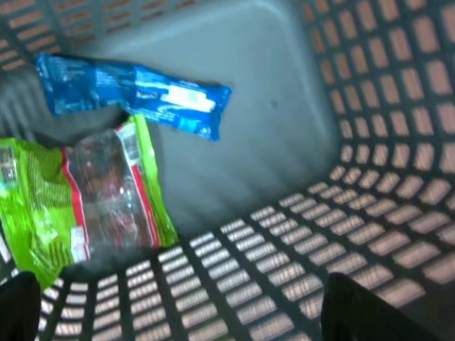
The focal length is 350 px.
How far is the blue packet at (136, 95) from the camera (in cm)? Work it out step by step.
True size ≈ 18.1 cm
Edge pixels: (42, 80), (223, 110)
Apparent size = √((223 - 42)² + (110 - 80)²) = 183 px
Depth = focal length · true size / apparent size = 350 · 18.1 / 183 = 34.6 cm
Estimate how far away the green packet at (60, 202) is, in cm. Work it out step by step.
True size ≈ 14.8 cm
Edge pixels: (1, 219), (158, 175)
Apparent size = √((158 - 1)² + (219 - 175)²) = 163 px
Depth = focal length · true size / apparent size = 350 · 14.8 / 163 = 31.8 cm
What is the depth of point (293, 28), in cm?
38.4
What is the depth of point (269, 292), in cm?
24.9
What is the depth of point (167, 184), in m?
0.380
